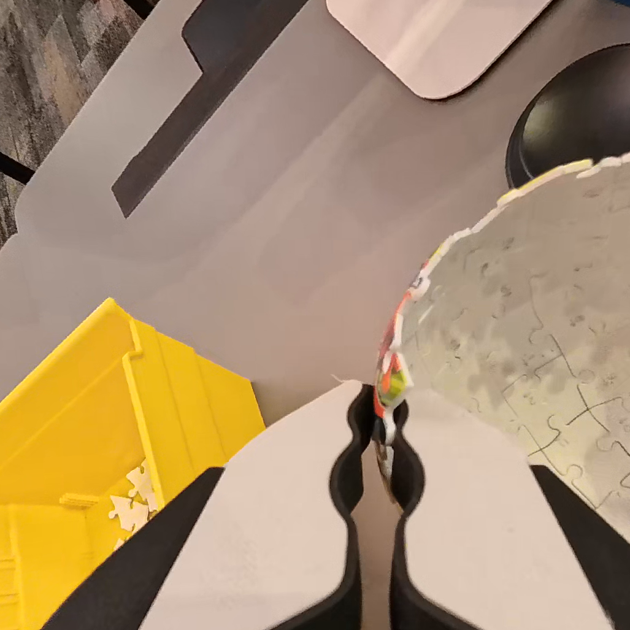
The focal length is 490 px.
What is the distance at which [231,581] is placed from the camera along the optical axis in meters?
0.067

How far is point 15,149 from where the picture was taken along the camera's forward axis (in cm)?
265.8

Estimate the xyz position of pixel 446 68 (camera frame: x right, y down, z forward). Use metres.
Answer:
(0.080, -0.135, 0.315)

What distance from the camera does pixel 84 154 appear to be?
566 mm

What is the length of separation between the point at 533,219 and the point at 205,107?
0.373 m

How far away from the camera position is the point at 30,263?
1.878 ft

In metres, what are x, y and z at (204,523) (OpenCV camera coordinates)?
(-0.018, 0.035, 0.079)

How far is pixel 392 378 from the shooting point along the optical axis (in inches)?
4.30

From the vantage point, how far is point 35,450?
321mm

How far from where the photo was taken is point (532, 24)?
29.4 cm

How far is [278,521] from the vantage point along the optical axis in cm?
7.7

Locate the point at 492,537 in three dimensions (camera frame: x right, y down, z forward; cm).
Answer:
(2.8, 3.6, 7.0)

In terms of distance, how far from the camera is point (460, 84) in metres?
0.305
